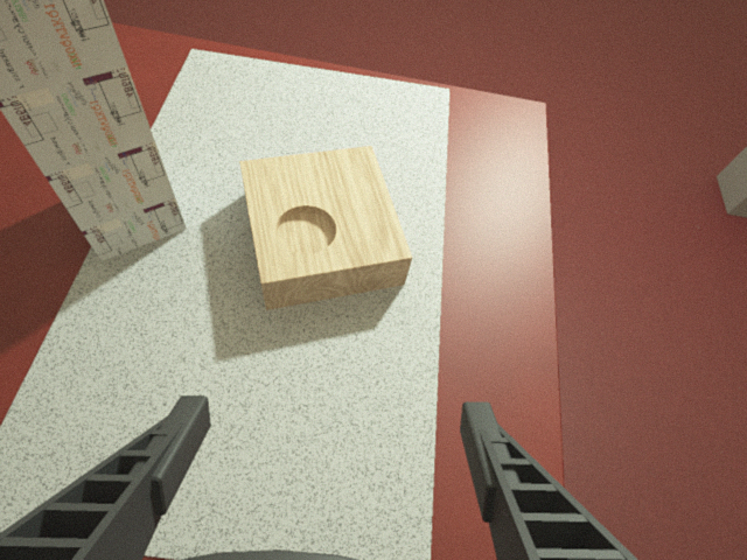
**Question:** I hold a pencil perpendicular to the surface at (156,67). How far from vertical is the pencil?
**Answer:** 0 deg.

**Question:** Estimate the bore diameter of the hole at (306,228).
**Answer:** 51 mm.

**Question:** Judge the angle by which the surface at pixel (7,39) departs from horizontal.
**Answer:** 90 deg.

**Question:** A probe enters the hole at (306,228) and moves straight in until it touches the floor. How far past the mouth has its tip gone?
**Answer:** 10 mm.

